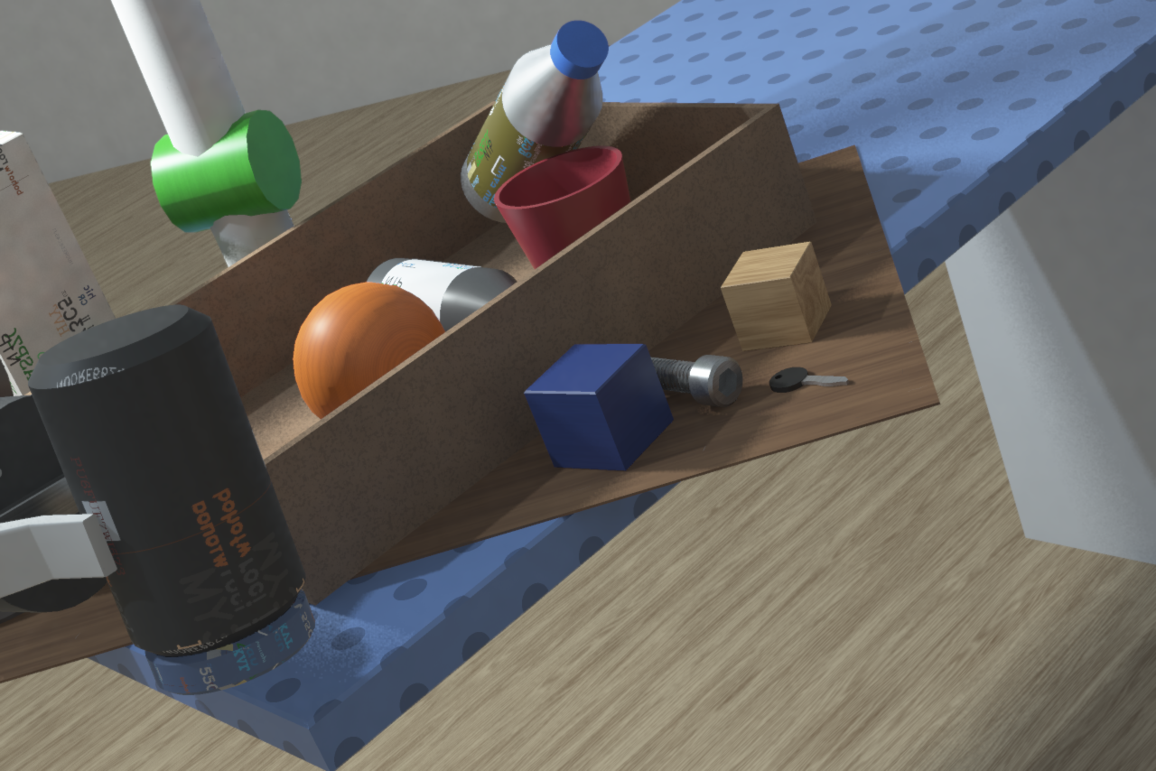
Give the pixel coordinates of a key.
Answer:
(801, 378)

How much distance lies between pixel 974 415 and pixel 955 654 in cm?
46.2

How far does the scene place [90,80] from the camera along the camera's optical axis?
15.258 feet

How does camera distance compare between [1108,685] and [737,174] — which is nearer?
[737,174]

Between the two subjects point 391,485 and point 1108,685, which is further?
point 1108,685

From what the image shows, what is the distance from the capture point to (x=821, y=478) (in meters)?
2.288

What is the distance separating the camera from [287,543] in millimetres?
671

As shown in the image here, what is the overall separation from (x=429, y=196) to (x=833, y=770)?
2.704 feet

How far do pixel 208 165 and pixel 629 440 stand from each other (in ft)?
1.264

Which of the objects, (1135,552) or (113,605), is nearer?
(113,605)

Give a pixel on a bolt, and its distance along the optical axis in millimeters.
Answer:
[703,378], 933 millimeters

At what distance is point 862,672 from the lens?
1.931 m

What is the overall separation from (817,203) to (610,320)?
0.185 meters

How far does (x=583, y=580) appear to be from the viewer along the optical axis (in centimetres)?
227.3

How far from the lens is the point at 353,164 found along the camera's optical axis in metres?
4.078

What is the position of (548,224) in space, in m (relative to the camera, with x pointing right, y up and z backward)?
(-0.016, 0.089, -1.058)

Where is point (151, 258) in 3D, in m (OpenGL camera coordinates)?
(-0.883, 0.263, -3.989)

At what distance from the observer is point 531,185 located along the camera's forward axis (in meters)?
1.115

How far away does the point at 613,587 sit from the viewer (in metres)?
2.236
